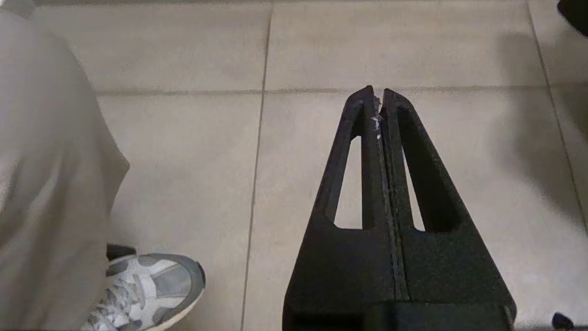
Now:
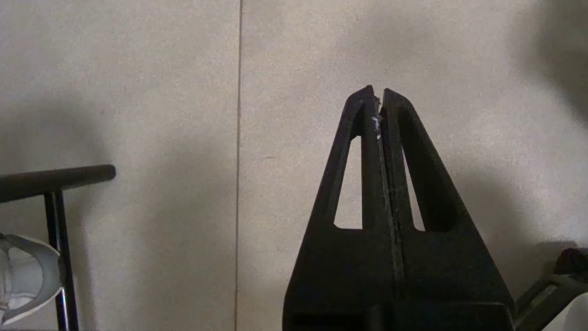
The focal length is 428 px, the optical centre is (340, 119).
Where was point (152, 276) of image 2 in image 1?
out of view
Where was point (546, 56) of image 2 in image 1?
[520, 155]
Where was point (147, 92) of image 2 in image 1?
[174, 182]
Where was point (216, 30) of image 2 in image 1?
[239, 132]
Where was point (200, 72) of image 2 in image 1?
[221, 167]
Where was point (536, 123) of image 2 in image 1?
[518, 213]
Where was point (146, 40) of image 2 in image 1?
[179, 139]
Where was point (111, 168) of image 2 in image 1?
[132, 250]
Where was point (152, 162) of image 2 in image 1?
[170, 246]
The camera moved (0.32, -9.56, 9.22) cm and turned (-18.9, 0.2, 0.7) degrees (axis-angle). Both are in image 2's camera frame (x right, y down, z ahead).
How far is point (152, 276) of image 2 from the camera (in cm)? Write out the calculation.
In image 1: out of view, so can't triangulate
Depth by eye ~ 65.7 cm
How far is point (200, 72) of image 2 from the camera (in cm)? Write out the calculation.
In image 1: (221, 167)
Lens distortion: small
Without the rotation = (221, 167) rotated by (18.9, -0.2, -0.7) degrees = (217, 26)
Disparity in y = 26 - 72 = -46 px
Pixels from centre = 26 - 119 = -93 px
Depth = (focal length * move down - pixels from centre * move ahead) / disparity = (428 * (-9.56) - (-93) * 9.22) / (-46) = (-4091.68 - (-857.46)) / (-46) = -3234.22 / (-46) = 70.3 cm
